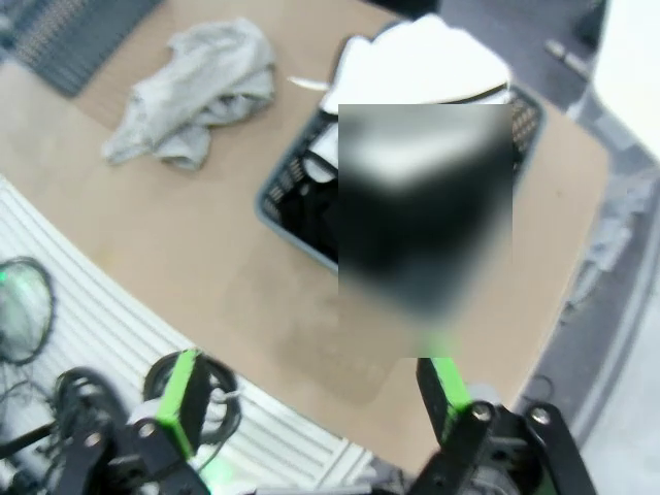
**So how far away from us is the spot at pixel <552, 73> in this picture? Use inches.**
58.2 inches

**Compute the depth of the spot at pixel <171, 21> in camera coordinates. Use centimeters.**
53.0 centimeters

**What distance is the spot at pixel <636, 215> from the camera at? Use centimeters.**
138.7 centimeters

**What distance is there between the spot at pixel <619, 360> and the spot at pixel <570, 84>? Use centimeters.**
135.5 centimeters

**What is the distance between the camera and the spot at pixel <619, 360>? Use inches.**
49.9 inches

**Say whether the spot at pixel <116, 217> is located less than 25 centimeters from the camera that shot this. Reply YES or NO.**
NO

